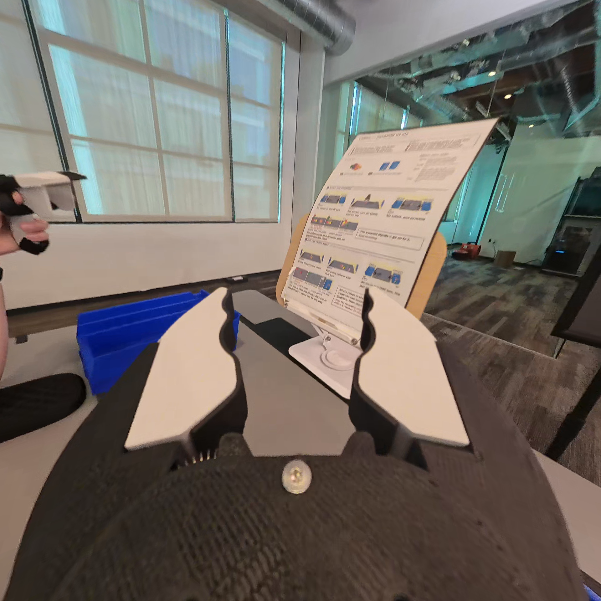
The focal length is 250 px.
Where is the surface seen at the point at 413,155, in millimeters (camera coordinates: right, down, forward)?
(211, -271, 472)

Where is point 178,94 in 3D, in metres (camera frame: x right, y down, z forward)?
(-1.206, -2.038, 2.493)

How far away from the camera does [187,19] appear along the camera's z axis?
2.356 metres

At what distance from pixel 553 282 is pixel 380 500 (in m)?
6.309

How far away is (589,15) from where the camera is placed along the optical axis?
245.6 centimetres

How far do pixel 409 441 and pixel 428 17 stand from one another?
340.5 centimetres

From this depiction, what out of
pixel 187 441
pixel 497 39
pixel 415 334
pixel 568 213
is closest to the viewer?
pixel 187 441

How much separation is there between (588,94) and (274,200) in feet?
16.583

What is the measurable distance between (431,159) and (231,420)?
53.3 centimetres

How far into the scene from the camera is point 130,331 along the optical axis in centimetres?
62.5

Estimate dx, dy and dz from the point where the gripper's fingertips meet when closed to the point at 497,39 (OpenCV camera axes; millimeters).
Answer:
(1946, -2562, 2340)

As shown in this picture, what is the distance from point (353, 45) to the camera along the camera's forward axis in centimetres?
269.5

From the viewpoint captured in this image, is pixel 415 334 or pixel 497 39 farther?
pixel 497 39

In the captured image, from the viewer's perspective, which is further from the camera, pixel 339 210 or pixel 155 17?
pixel 155 17

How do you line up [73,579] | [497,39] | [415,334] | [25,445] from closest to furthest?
[73,579] → [415,334] → [25,445] → [497,39]

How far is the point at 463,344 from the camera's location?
7.247 ft

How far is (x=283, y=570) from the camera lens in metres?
0.039

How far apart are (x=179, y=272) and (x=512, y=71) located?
5.275 metres

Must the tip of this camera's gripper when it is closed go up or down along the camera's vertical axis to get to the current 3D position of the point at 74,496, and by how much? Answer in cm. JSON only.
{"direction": "down", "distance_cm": 4.6}

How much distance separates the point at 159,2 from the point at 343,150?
8.846 feet

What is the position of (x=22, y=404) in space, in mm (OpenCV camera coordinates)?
(-463, 173, 420)

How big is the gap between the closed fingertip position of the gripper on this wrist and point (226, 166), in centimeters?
340.2

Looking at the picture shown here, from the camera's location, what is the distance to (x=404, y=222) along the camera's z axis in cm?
43.1

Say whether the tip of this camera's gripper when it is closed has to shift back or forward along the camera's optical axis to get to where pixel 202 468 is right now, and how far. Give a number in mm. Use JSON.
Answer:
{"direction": "back", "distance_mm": 94}

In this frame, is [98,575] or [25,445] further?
[25,445]

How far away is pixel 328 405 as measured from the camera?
48.6 cm

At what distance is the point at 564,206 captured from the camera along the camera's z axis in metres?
4.826
